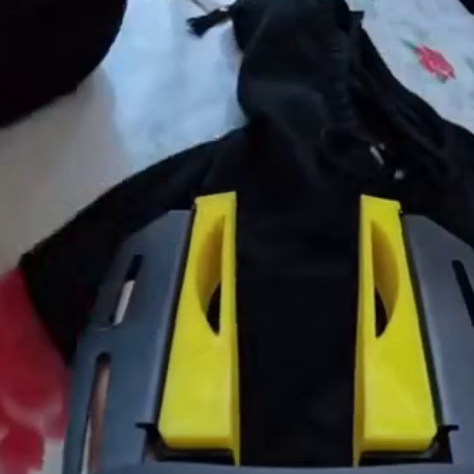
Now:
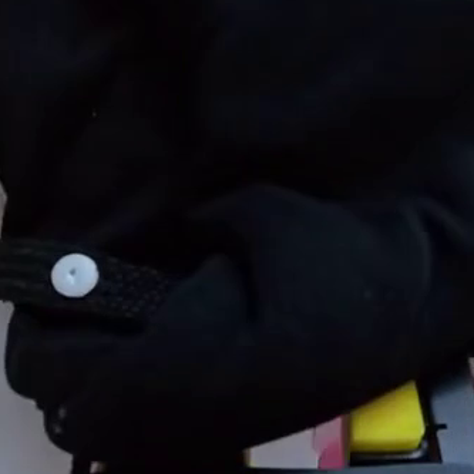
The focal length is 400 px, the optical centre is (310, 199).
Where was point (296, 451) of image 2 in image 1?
out of view
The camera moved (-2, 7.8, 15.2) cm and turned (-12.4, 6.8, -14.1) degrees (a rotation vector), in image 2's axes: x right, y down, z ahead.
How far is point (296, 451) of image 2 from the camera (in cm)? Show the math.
Same point in image 1: out of view, so can't triangulate
Depth by eye ≈ 18.6 cm
